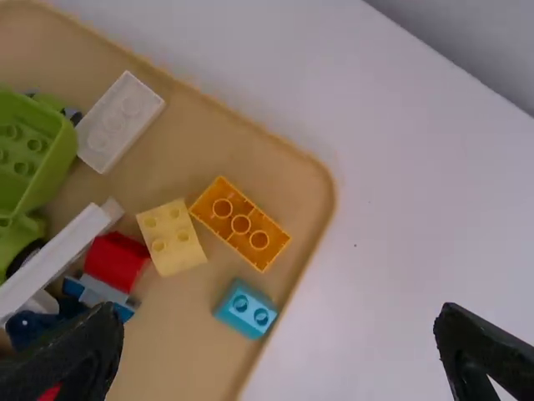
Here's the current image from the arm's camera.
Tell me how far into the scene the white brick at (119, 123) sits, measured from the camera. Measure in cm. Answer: About 21.8 centimetres.
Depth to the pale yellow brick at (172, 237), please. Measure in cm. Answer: Estimated at 21.3 centimetres.
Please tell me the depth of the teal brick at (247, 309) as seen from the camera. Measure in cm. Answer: About 21.0 centimetres.
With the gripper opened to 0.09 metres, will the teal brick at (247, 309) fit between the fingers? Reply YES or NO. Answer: YES
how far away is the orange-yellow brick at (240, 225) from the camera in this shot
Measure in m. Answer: 0.220 metres or so.
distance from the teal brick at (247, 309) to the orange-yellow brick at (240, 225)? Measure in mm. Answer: I'd say 55 millimetres.
